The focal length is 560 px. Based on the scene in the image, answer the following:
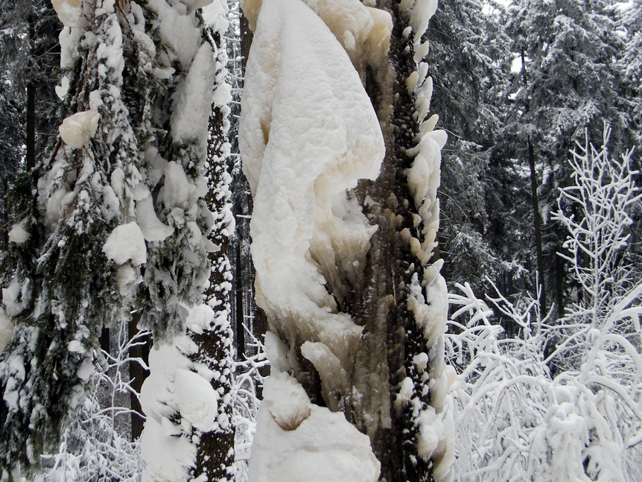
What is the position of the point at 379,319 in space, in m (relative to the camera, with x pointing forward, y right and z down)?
(0.99, 0.09, 0.13)

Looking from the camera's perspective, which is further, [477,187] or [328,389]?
[477,187]

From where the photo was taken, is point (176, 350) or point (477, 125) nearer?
point (176, 350)

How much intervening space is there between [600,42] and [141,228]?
2152 cm

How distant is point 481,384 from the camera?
4.47m

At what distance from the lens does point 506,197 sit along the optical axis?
69.6ft

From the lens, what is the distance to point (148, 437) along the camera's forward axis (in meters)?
3.66

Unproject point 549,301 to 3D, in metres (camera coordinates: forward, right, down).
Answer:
(25.69, 9.49, 2.42)

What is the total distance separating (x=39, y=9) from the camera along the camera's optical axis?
987 cm

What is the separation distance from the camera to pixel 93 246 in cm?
112

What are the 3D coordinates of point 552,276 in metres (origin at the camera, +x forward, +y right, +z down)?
(24.16, 9.11, 1.27)

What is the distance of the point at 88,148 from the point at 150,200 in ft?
0.66

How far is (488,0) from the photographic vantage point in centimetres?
1843

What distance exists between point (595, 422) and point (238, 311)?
16.0 metres

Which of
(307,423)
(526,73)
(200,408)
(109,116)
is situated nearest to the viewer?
(307,423)

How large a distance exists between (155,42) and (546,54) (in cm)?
2059

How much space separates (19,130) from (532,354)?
15735 millimetres

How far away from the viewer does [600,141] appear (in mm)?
19315

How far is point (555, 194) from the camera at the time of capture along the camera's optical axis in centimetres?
2014

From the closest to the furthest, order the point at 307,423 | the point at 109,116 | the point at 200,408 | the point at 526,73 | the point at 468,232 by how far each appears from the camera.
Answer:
the point at 307,423 → the point at 109,116 → the point at 200,408 → the point at 468,232 → the point at 526,73

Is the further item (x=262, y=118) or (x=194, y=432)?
(x=194, y=432)

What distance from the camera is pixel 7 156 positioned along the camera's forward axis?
14.8 m

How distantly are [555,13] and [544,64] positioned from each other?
1.93m
